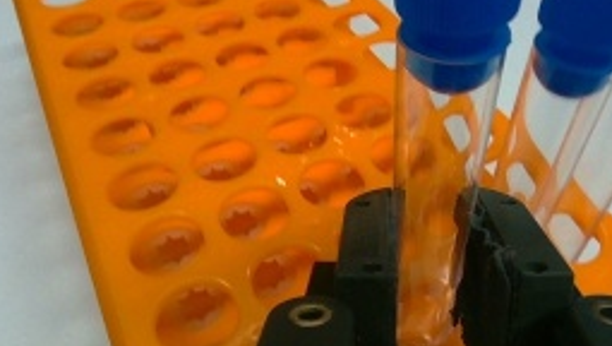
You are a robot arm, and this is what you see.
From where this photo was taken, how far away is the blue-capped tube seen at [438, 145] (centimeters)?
6.5 cm
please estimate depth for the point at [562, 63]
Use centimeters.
7.6 cm
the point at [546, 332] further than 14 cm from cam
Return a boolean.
false
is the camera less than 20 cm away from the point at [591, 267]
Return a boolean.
true
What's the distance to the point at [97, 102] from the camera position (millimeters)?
178 mm
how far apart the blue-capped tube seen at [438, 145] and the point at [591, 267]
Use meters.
0.080 m
